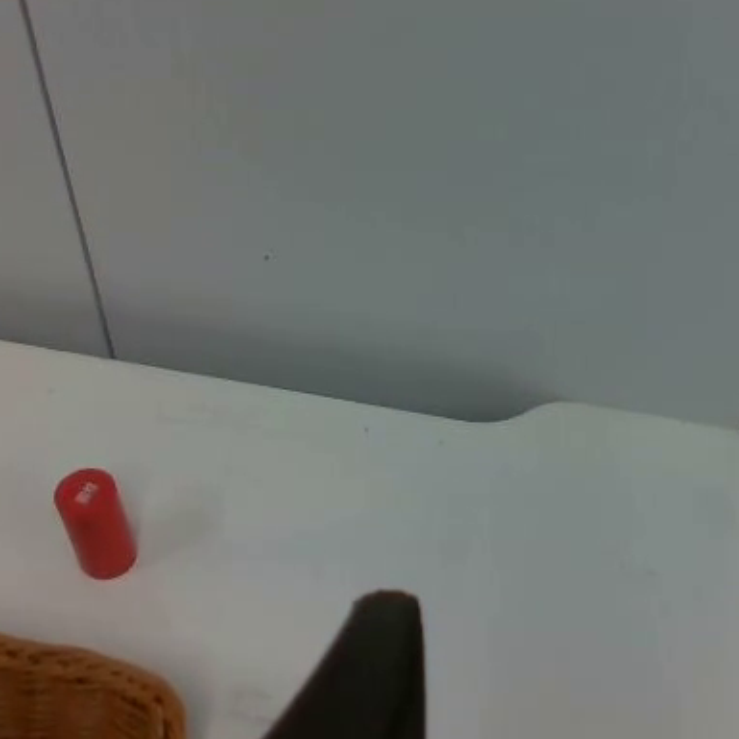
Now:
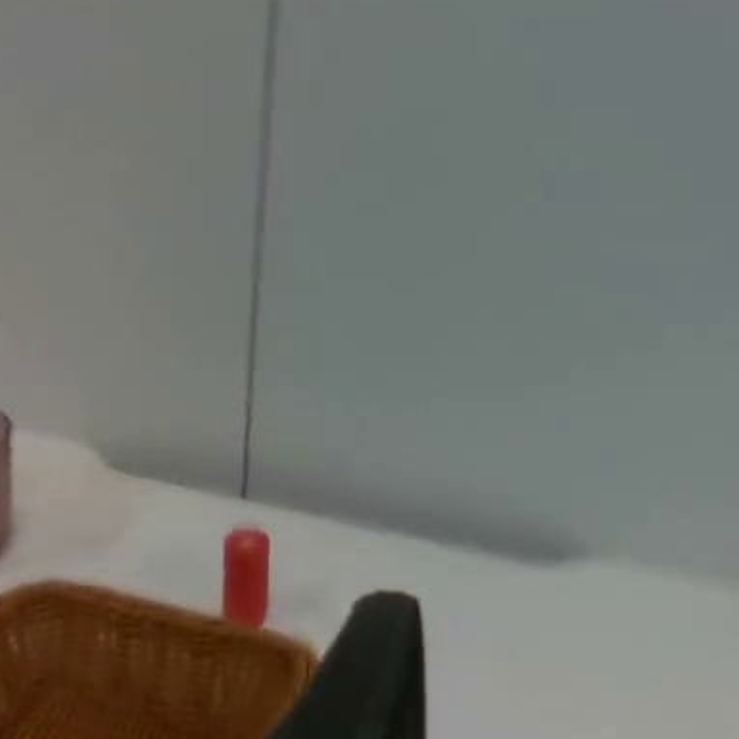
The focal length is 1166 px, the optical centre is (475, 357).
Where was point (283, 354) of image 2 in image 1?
[115, 187]
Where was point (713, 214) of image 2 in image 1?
[700, 3]
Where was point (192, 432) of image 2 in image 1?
[25, 274]
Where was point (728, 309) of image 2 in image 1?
[721, 131]
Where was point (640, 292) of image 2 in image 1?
[595, 111]
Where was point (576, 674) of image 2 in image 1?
[525, 602]
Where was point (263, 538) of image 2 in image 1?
[108, 480]
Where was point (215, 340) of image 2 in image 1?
[21, 171]
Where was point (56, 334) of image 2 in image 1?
out of view
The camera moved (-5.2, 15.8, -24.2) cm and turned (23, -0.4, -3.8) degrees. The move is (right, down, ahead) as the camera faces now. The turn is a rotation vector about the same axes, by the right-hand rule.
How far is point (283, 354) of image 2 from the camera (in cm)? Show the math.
Match in image 1: (115, 187)
Lens distortion: small
Corrected for the turn = (115, 187) rotated by (-23, 0.4, 3.8) degrees = (114, 638)
Disparity in y = 638 - 354 = 284 px
Pixels from centre = 638 - 357 = 281 px
Depth = (focal length * move down - pixels from centre * move ahead) / disparity = (1166 * 15.8 - 281 * (-24.2)) / 284 = (18422.8 - (-6800.2)) / 284 = 25223 / 284 = 88.8 cm
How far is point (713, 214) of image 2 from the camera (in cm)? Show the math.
Match in image 1: (700, 3)
Lens distortion: small
Corrected for the turn = (700, 3) rotated by (-23, 0.4, 3.8) degrees = (707, 497)
Disparity in y = 497 - 214 = 283 px
Pixels from centre = 497 - 357 = 140 px
Depth = (focal length * move down - pixels from centre * move ahead) / disparity = (1166 * 15.8 - 140 * (-24.2)) / 283 = (18422.8 - (-3388)) / 283 = 21810.8 / 283 = 77.1 cm
